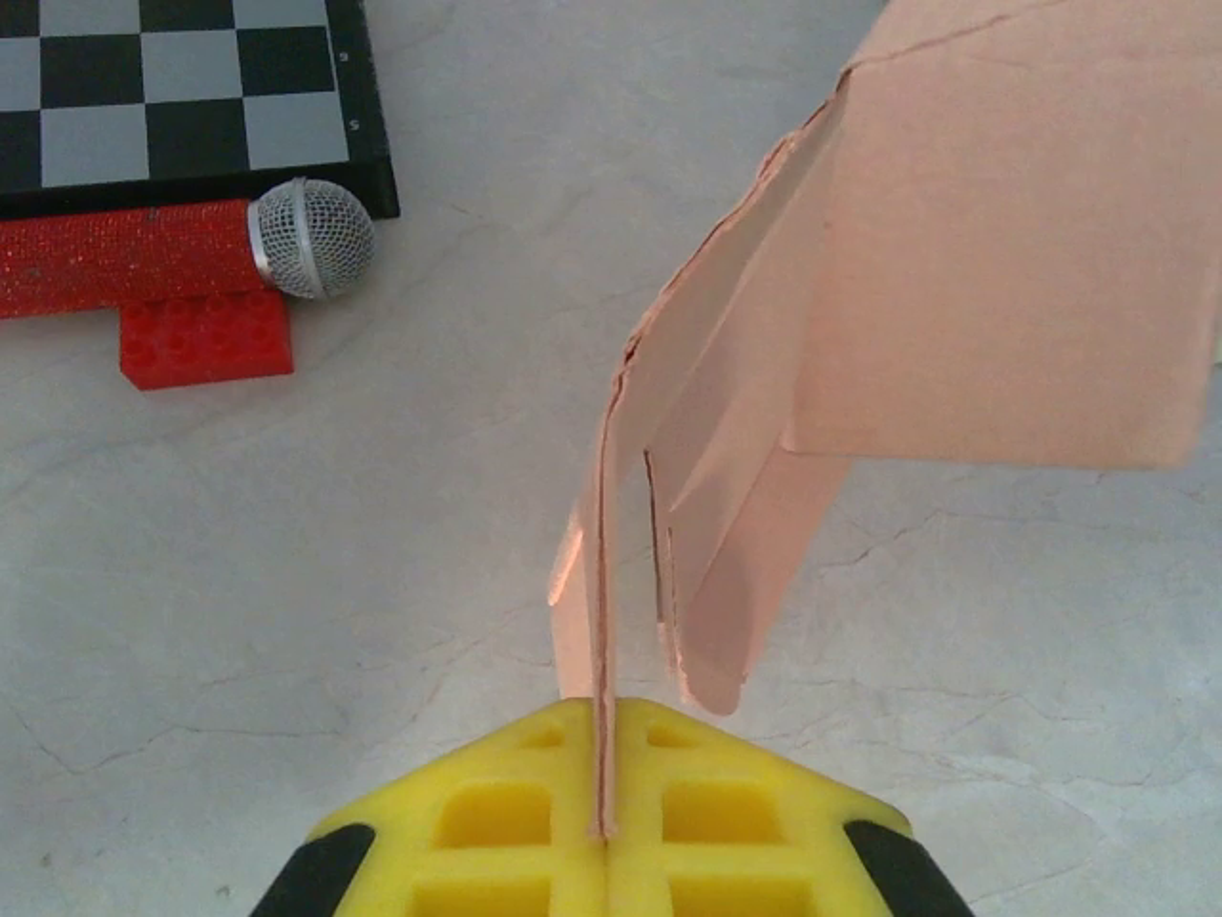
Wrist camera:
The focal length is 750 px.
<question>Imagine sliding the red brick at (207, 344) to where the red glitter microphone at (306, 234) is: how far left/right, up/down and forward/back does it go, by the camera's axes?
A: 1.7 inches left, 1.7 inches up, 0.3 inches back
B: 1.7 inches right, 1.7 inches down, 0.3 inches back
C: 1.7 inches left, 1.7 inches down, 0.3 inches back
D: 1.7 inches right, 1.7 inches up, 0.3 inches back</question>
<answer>D</answer>
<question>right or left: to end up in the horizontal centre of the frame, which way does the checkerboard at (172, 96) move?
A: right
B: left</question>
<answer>A</answer>
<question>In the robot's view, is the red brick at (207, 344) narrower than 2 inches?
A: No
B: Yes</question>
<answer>B</answer>
